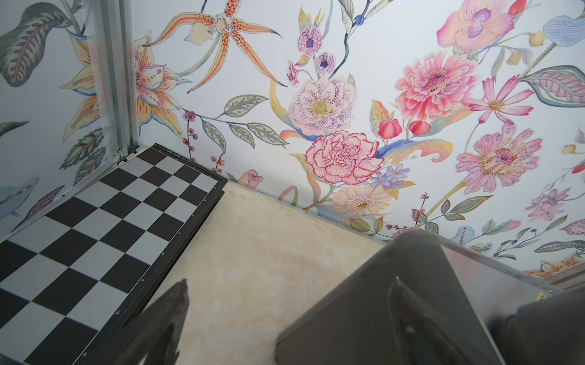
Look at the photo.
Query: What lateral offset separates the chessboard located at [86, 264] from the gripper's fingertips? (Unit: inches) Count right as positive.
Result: -9.3
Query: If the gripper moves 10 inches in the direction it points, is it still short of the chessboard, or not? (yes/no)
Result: no
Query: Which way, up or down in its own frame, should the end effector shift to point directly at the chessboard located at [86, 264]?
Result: down
